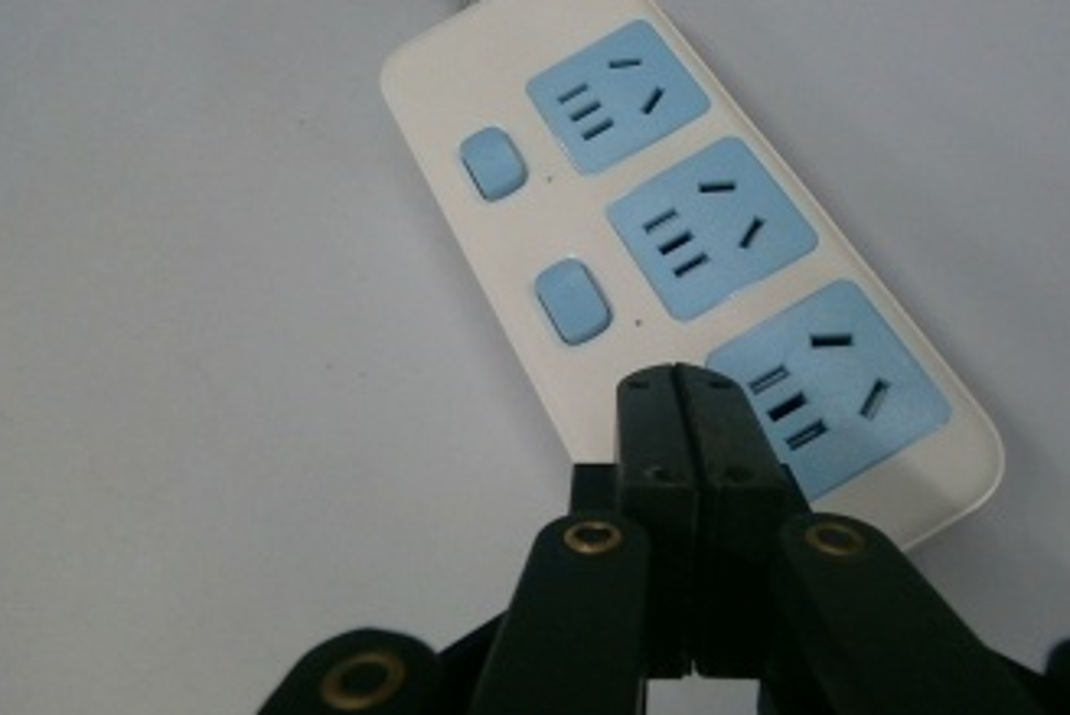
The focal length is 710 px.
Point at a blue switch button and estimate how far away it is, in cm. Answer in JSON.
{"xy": [569, 292], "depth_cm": 14.8}
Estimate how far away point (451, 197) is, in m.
0.164
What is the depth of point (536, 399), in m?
0.173
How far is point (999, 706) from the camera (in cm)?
5.0
